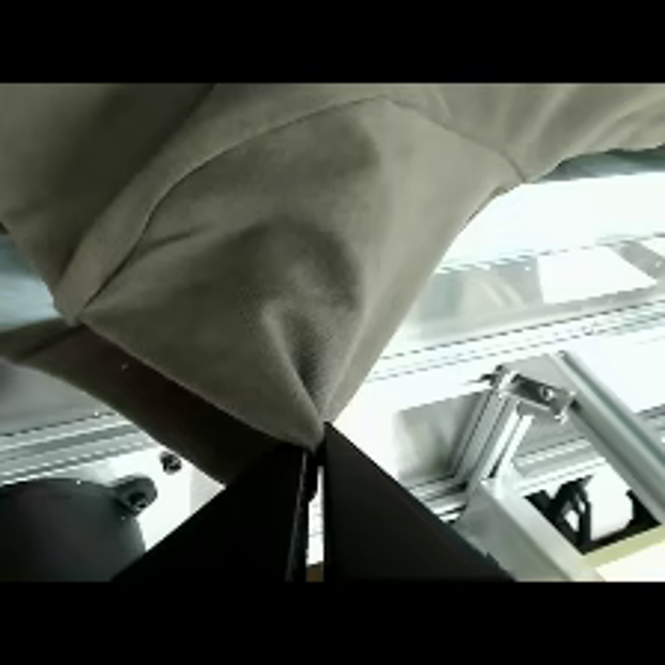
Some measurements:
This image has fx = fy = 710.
How much deeper does pixel 458,443 sit in the image than pixel 538,209 in cm? -> 13 cm
Say whether pixel 102,443 is located less than 37 cm from the camera that shot this. Write 1 for yes and 0 for no. -> 1
What is the depth value of pixel 645,262 in cm? -> 38 cm
